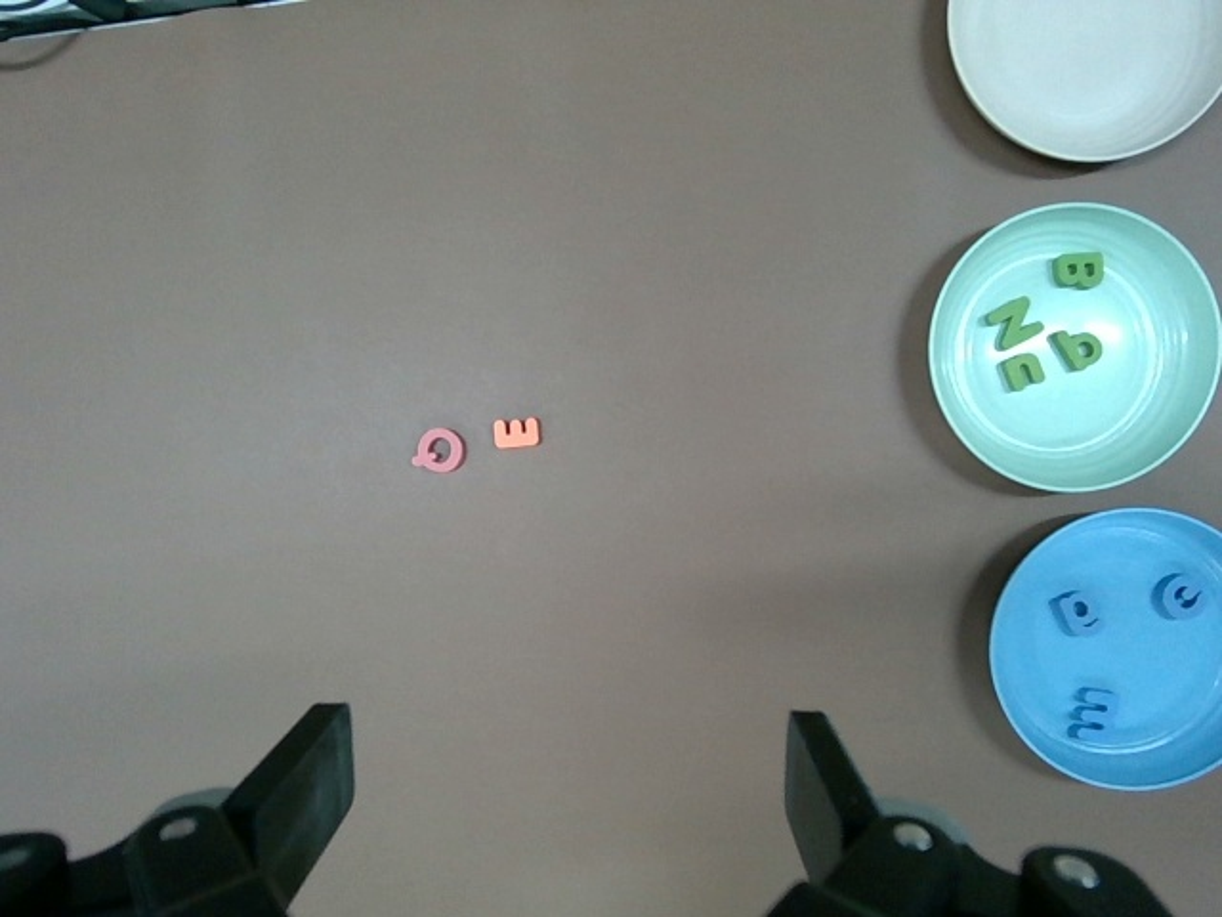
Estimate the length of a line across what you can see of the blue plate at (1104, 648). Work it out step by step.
Real size ~ 19.3 cm
Edge pixels: (1106, 512), (1106, 786)
Size in the image = 786 - 512 = 274 px
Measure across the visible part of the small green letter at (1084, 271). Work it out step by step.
Real size ~ 3.3 cm
Edge pixels: (1054, 271), (1102, 271)
Size in the image = 1102 - 1054 = 48 px
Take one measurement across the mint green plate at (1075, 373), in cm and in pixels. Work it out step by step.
Real size ~ 19.7 cm
Edge pixels: (1074, 203), (1074, 490)
Size in the image = 490 - 203 = 287 px
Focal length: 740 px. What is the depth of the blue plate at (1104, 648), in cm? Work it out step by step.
Distance from the camera = focal length * real size / size in the image = 740 * 19.3 / 274 = 52.1 cm
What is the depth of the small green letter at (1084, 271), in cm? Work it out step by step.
Distance from the camera = focal length * real size / size in the image = 740 * 3.3 / 48 = 50.9 cm
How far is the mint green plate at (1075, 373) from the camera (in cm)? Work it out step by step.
Distance from the camera = focal length * real size / size in the image = 740 * 19.7 / 287 = 50.8 cm
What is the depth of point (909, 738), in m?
0.544
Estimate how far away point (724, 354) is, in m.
0.540
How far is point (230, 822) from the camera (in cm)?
11.1
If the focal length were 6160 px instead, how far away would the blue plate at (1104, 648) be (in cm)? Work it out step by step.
Distance from the camera = focal length * real size / size in the image = 6160 * 19.3 / 274 = 433.9 cm
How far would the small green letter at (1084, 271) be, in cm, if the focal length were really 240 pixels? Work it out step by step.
Distance from the camera = focal length * real size / size in the image = 240 * 3.3 / 48 = 16.5 cm
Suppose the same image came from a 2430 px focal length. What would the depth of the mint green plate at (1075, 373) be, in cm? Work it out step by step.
Distance from the camera = focal length * real size / size in the image = 2430 * 19.7 / 287 = 166.8 cm
